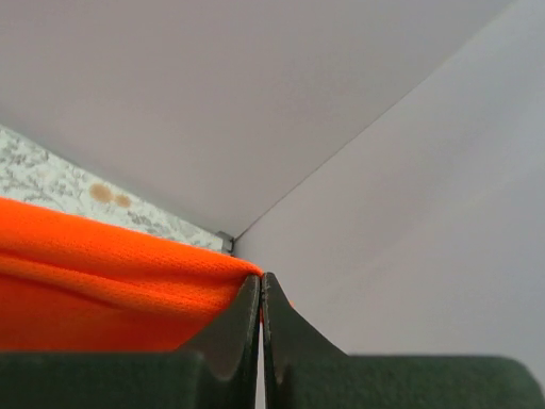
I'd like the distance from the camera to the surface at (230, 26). 57.2 cm
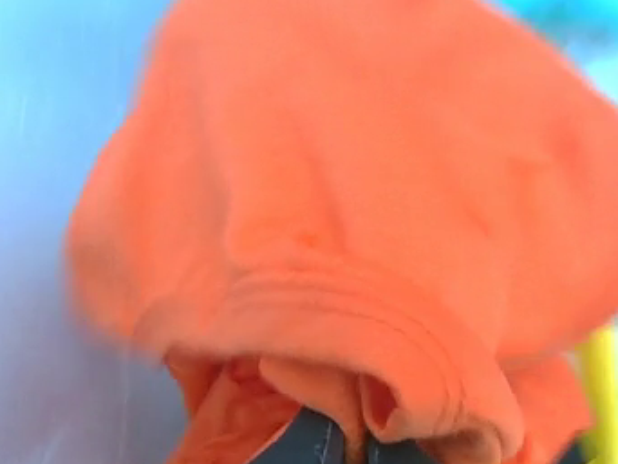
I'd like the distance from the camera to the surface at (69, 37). 35.7 cm
